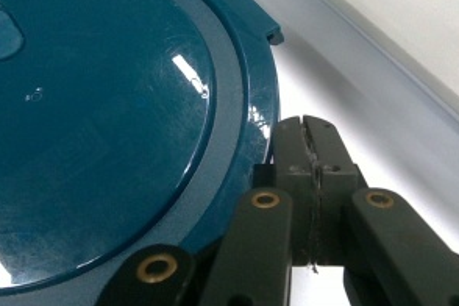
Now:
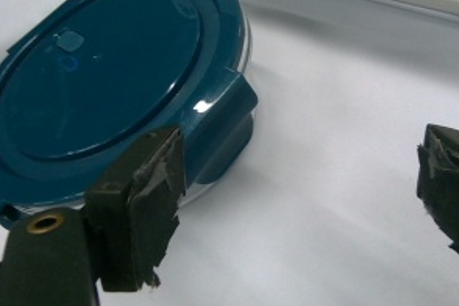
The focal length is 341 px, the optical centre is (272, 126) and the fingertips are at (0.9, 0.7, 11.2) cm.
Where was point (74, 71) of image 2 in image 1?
out of view
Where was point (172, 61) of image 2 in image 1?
[161, 156]
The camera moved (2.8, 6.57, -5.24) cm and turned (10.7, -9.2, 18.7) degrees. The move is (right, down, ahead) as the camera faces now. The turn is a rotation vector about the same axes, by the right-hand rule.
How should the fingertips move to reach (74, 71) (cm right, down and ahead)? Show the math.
Same point in image 1: out of view, so can't triangulate
Depth: about 16.6 cm
Right of the camera: about -9.8 cm
Down from the camera: about -2.7 cm
Offset = (right, down, depth) - fingertips = (-9.8, -2.7, 16.6) - (0.9, 0.7, 11.2) = (-10.7, -3.4, 5.4) cm
Between the fingers? no
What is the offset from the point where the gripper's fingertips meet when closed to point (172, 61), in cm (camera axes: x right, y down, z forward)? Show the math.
Same point in image 1: (161, 156)
Lens distortion: small
With the camera's turn undone = (161, 156) rotated by (-10.7, 9.2, -18.7) degrees = (241, 245)
Shift in y = 245 - 61 = 184 px
Pixels from centre = 245 - 126 = 119 px
Depth = (focal length * move down - pixels from centre * move ahead) / shift = (341 * 6.57 - 119 * (-5.24)) / 184 = (2240.37 - (-623.56)) / 184 = 2863.93 / 184 = 15.6 cm
Right of the camera = (x - centre x) * depth / focal length = (172 - 272) * 15.6 / 341 = -4.6 cm
Down from the camera = (y - centre y) * depth / focal length = (61 - 126) * 15.6 / 341 = -3.0 cm
Offset = (right, down, depth) - fingertips = (-4.6, -3.0, 15.6) - (0.9, 0.7, 11.2) = (-5.5, -3.7, 4.4) cm
Between the fingers? no
